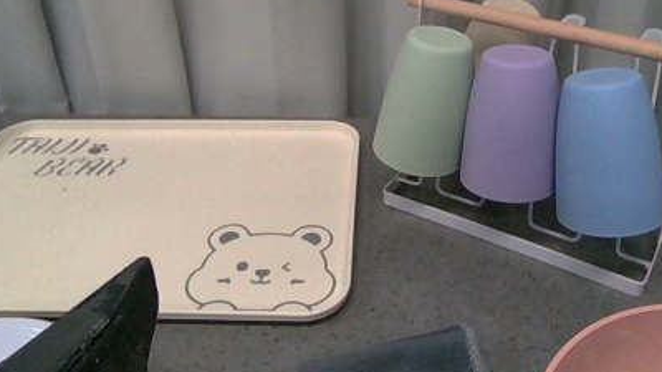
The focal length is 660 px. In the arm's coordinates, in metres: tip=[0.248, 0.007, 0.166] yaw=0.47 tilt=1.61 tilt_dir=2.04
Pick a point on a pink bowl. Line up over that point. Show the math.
Pink bowl: pixel (646, 354)
Spot straight below the gripper: below the image
Offset right in the image ≈ 0.139 m
Offset up in the image ≈ 0.179 m
Image right, in the arm's axes = (cos(yaw), sin(yaw)) = (cos(0.47), sin(0.47)) = (0.892, 0.453)
Image up, in the arm's axes = (-sin(yaw), cos(yaw)) = (-0.453, 0.892)
Move = offset right * image right + offset up * image up = 0.139 * (0.892, 0.453) + 0.179 * (-0.453, 0.892) = (0.043, 0.223) m
Target = tip + move = (0.248, 0.007) + (0.043, 0.223) = (0.291, 0.230) m
Length of the move = sqrt(0.043^2 + 0.223^2) = 0.227 m
Lined up before moving (within 0.02 m)? 0.227 >= 0.02, so no
